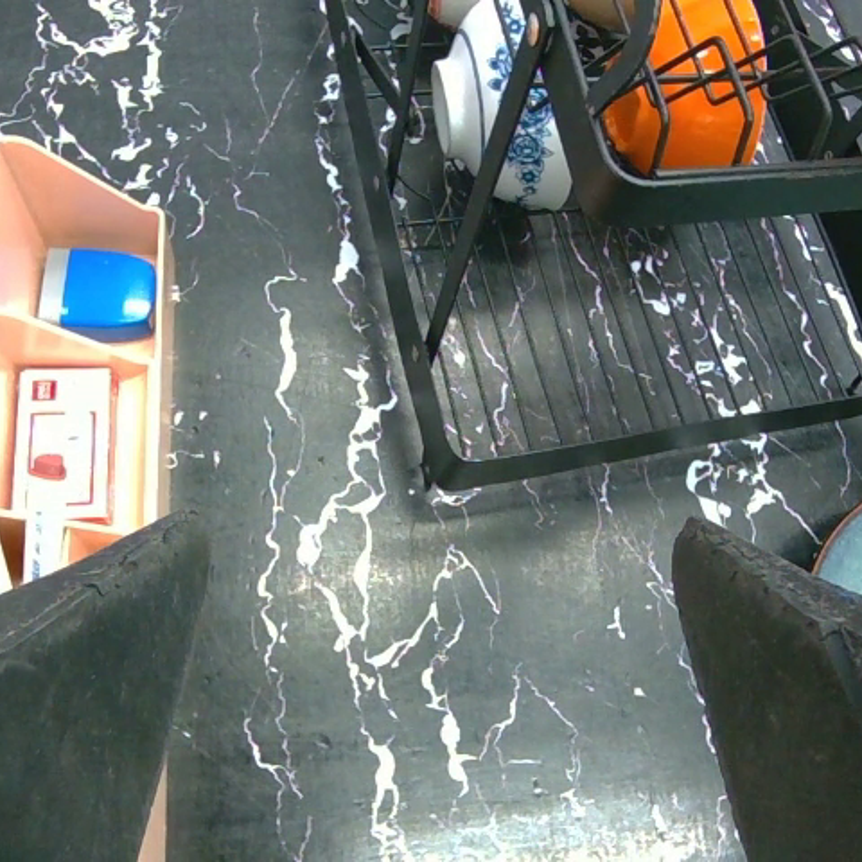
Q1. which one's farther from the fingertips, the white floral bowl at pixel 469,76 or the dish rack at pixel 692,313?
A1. The dish rack

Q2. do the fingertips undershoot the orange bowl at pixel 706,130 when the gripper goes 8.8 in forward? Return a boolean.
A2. True

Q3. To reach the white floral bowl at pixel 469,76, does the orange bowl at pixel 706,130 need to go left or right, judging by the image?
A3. Left

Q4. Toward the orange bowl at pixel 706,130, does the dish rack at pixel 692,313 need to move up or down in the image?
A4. Up

